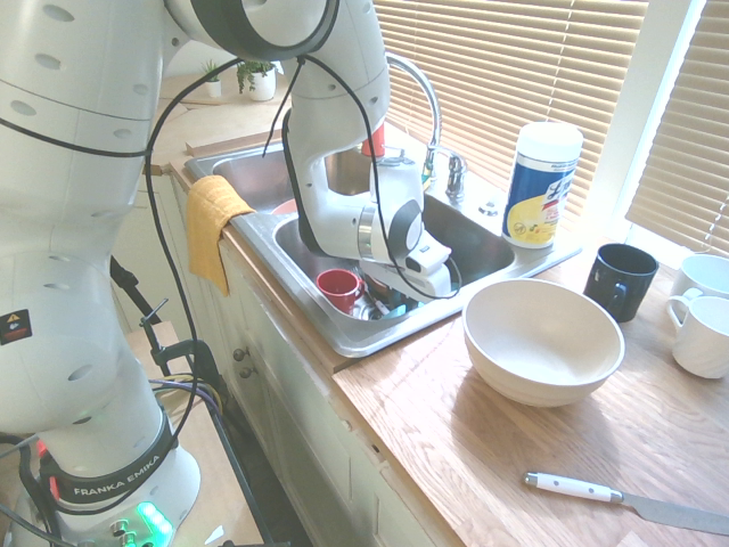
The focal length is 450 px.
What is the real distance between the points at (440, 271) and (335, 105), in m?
0.364
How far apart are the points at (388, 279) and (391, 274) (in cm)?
1.8
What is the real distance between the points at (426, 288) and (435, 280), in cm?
3.4
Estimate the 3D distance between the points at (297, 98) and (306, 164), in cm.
15.4
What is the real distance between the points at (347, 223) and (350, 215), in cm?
1.2
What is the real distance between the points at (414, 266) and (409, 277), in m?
0.055
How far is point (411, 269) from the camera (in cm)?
74.5
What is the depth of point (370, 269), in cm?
86.5
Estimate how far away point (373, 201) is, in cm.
64.4
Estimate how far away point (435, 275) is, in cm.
74.1
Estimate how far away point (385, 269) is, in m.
0.829
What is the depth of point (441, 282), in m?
0.748
